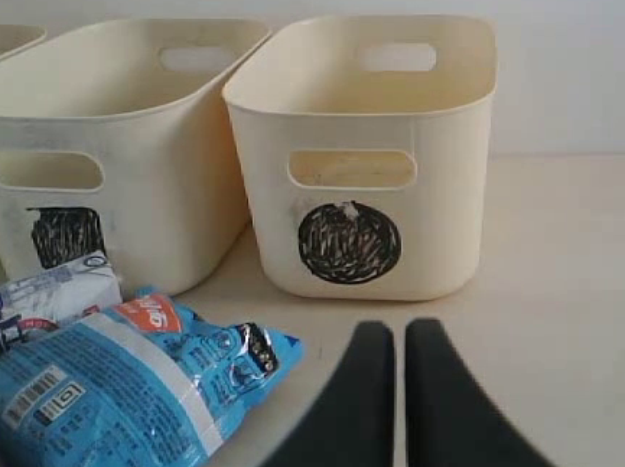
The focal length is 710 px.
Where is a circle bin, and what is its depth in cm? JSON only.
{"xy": [381, 97], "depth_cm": 65.6}
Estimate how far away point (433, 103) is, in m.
0.638
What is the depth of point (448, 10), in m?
0.631
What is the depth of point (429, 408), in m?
0.087
